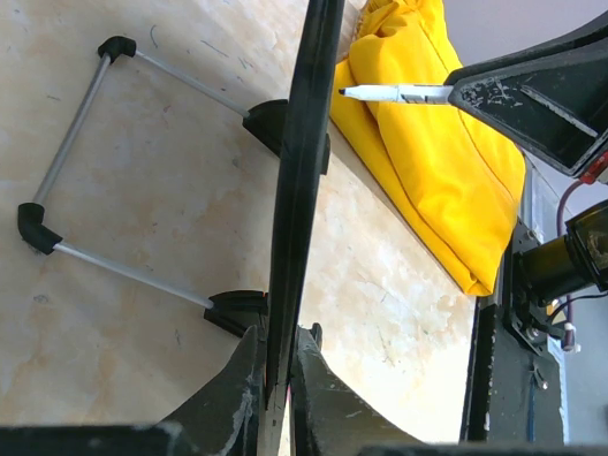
How far does the hand have to reach forward to get level with the marker at <430, 95>? Answer: Around 0.171 m
how far left or right do the fingers have to go to be in line with the marker at <430, 95> Answer: Right 0.084 m
